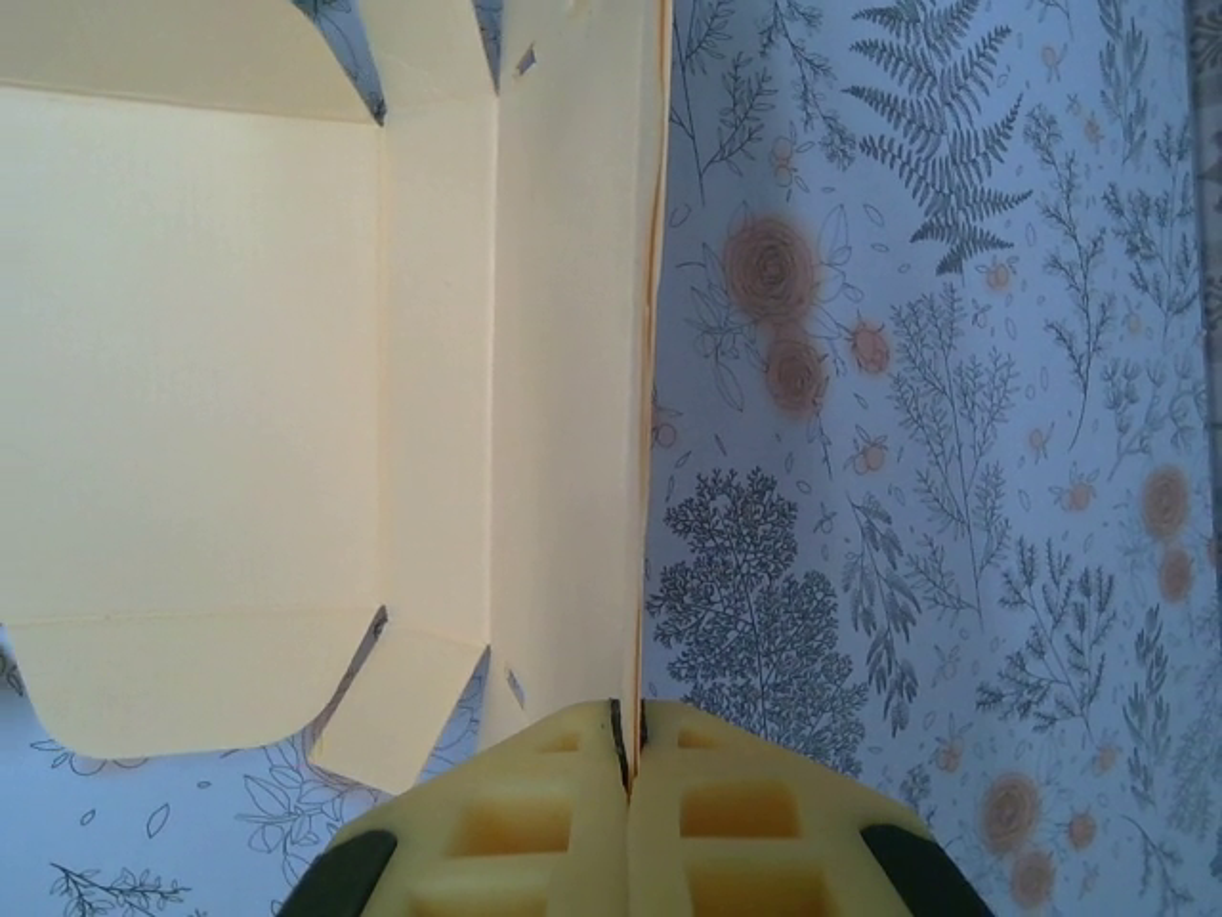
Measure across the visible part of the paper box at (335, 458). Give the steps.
Physical span: about 19.9 cm
Edge pixels: (335, 62), (335, 768)
Apparent span = 768 - 62 = 706 px
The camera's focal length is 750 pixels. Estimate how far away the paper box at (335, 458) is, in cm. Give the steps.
Distance from the camera = focal length * physical span / apparent span = 750 * 19.9 / 706 = 21.1 cm
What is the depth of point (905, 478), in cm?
32.2
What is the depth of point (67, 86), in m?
0.19
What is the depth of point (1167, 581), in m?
0.40
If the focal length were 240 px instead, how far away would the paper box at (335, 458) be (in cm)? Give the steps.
Distance from the camera = focal length * physical span / apparent span = 240 * 19.9 / 706 = 6.8 cm
